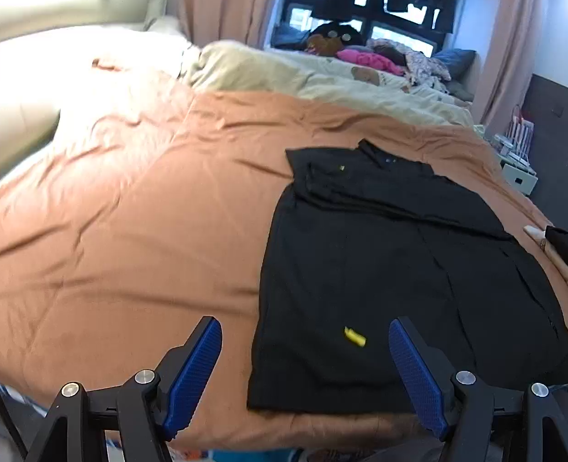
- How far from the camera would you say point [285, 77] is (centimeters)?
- 105.7 cm
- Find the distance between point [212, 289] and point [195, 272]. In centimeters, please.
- 3.6 cm
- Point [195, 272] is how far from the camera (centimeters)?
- 33.0 cm
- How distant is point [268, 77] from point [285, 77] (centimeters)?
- 8.0 cm
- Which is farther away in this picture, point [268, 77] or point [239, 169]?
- Point [268, 77]
